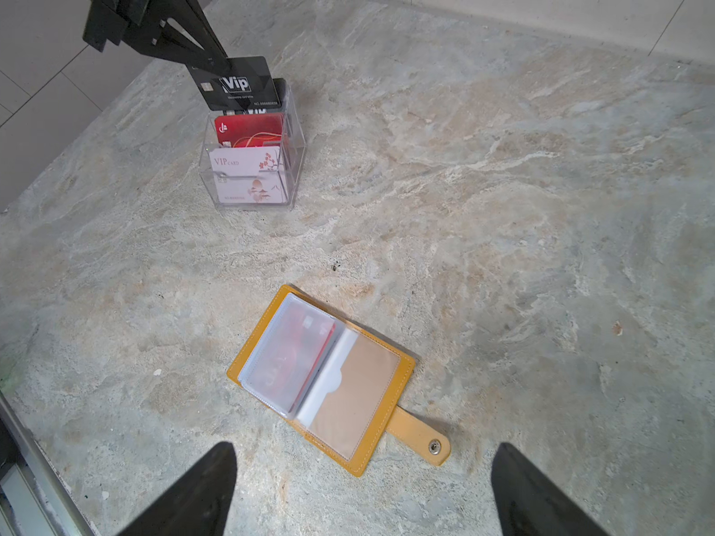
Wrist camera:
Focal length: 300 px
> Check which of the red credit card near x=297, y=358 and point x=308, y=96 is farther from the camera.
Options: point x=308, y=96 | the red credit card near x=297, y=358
point x=308, y=96
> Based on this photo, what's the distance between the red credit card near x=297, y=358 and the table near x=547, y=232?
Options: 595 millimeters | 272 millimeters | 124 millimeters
272 millimeters
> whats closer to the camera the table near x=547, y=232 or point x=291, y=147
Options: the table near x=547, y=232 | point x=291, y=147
the table near x=547, y=232
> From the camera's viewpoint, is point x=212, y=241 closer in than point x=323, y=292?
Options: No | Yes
No
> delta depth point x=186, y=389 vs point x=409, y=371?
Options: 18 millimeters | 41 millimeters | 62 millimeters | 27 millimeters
41 millimeters
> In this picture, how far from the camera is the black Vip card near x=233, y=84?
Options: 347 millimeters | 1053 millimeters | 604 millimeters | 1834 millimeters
347 millimeters
